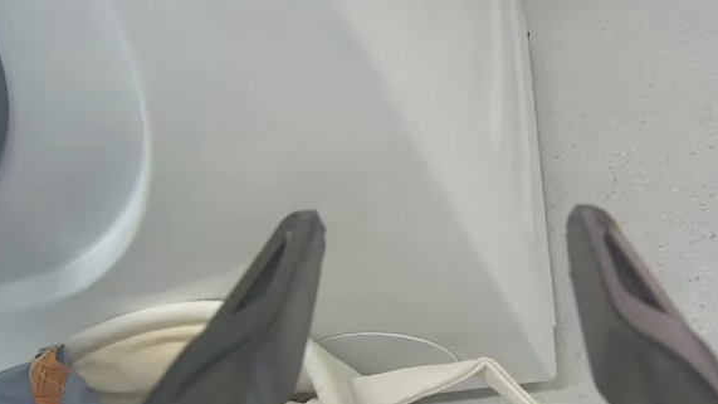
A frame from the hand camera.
[request] Give the range difference of the point at (19,336) relative to the point at (333,126). Answer in centimetres. No need to be exact. Just the number.
[reply] 20
[request] Measure the point at (249,73) to the point at (675,395), straight line. Answer in centimetres. No need to be exact. Just the number.
[reply] 20
[request] Camera-to-point at (149,266) range (centimetres)? No need to be exact. Just the number.
[reply] 37
[request] In three-dimensional space, how far apart are the point at (25,262) and the point at (333,126) (centimetres)? No need to be exact. Just the number.
[reply] 26
[request] Is it more than 4 cm from the camera to the point at (675,395)? True or false?
[reply] True.
[request] How far away does the point at (249,73) sit from the point where this was shot (centimetres)? No need to be exact. Just the number.
[reply] 24
[request] Which is nearer to the camera, would you say: the point at (279,35) or the point at (25,262)?
[reply] point at (279,35)
